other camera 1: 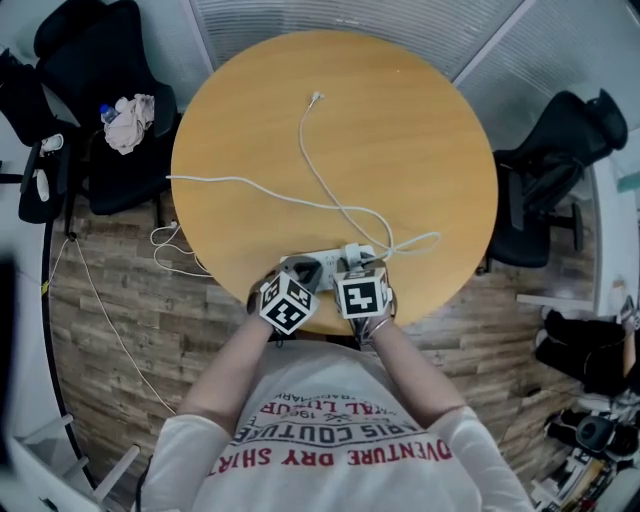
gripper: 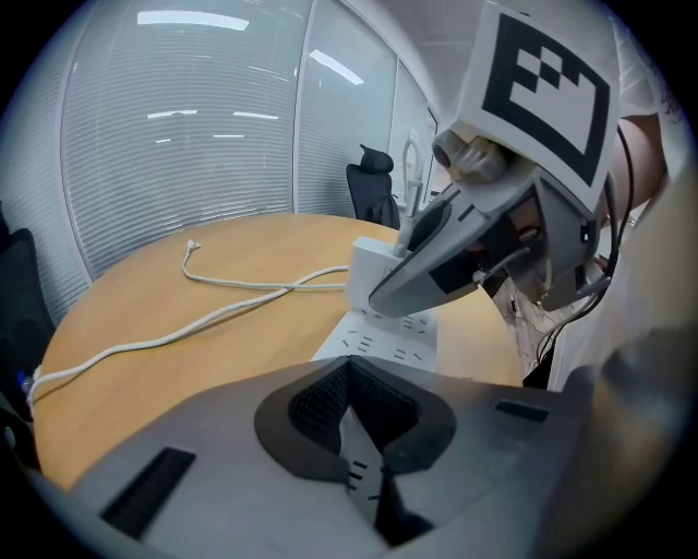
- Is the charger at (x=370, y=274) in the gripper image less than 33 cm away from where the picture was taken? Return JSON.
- {"answer": true}
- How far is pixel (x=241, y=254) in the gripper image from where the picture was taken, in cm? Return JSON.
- {"answer_cm": 31.5}
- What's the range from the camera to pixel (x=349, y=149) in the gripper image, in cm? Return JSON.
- {"answer_cm": 102.4}
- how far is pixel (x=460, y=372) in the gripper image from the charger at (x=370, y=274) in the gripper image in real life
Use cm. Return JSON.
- {"answer_cm": 13.3}
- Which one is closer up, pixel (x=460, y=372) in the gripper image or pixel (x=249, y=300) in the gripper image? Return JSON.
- {"answer": "pixel (x=460, y=372) in the gripper image"}
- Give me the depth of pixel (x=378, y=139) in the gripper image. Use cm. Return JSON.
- {"answer_cm": 120.7}
